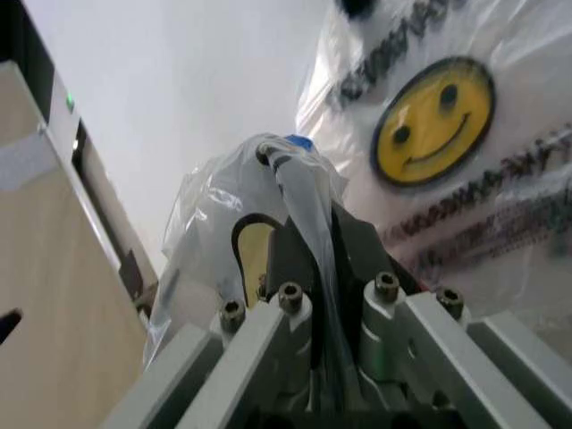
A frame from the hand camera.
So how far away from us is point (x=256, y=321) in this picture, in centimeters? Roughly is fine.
The camera is 8 cm from point (x=256, y=321).
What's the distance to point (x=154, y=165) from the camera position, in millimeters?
The camera is 693 mm from point (x=154, y=165).
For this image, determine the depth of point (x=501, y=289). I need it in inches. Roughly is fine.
It's 12 in away.
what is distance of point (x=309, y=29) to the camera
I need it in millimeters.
It's roughly 389 mm from the lens.
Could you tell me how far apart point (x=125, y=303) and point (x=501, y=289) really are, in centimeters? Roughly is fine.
~198 cm
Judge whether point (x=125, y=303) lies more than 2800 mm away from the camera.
No
